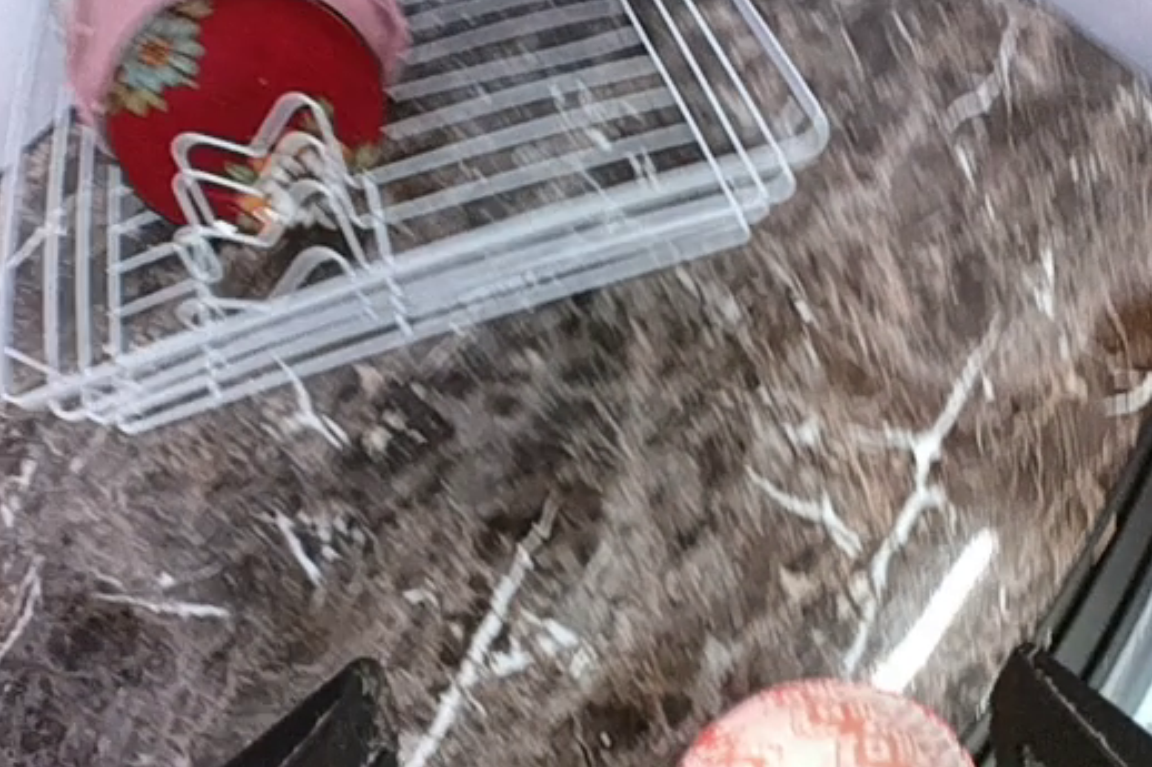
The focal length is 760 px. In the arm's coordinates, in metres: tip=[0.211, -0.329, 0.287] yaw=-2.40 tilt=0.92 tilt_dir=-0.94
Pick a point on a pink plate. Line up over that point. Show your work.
Pink plate: pixel (815, 752)
Spot straight below the gripper: (616, 685)
Error right in the image ≈ 0.066 m
Error up in the image ≈ -0.027 m
Image right, in the arm's axes = (cos(yaw), sin(yaw)) = (cos(-2.40), sin(-2.40)) = (-0.737, -0.675)
Image up, in the arm's axes = (-sin(yaw), cos(yaw)) = (0.675, -0.737)
Move = error right × image right + error up × image up = 0.066 × (-0.737, -0.675) + (-0.027) × (0.675, -0.737) = (-0.067, -0.025) m
Goal = tip + move = (0.211, -0.329) + (-0.067, -0.025) = (0.144, -0.354) m
Length of the move = √((-0.067)² + (-0.025)²) = 0.072 m
Lined up already (within 0.02 m)? 0.072 ≥ 0.02, so no
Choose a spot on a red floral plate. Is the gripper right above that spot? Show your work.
Red floral plate: pixel (205, 72)
Spot straight below the gripper: (616, 685)
Error right in the image ≈ -0.224 m
Error up in the image ≈ 0.265 m
Image right, in the arm's axes = (cos(yaw), sin(yaw)) = (cos(-2.40), sin(-2.40)) = (-0.737, -0.675)
Image up, in the arm's axes = (-sin(yaw), cos(yaw)) = (0.675, -0.737)
Move = error right × image right + error up × image up = -0.224 × (-0.737, -0.675) + 0.265 × (0.675, -0.737) = (0.344, -0.044) m
Goal = tip + move = (0.211, -0.329) + (0.344, -0.044) = (0.555, -0.373) m
Length of the move = √(0.344² + (-0.044)²) = 0.347 m
Lined up (within 0.02 m)? 0.347 ≥ 0.02, so no
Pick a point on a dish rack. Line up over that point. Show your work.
Dish rack: pixel (601, 118)
Spot straight below the gripper: (616, 685)
Error right in the image ≈ -0.016 m
Error up in the image ≈ 0.327 m
Image right, in the arm's axes = (cos(yaw), sin(yaw)) = (cos(-2.40), sin(-2.40)) = (-0.737, -0.675)
Image up, in the arm's axes = (-sin(yaw), cos(yaw)) = (0.675, -0.737)
Move = error right × image right + error up × image up = -0.016 × (-0.737, -0.675) + 0.327 × (0.675, -0.737) = (0.233, -0.230) m
Goal = tip + move = (0.211, -0.329) + (0.233, -0.230) = (0.444, -0.559) m
Length of the move = √(0.233² + (-0.230)²) = 0.327 m
Lined up already (within 0.02 m)? 0.327 ≥ 0.02, so no
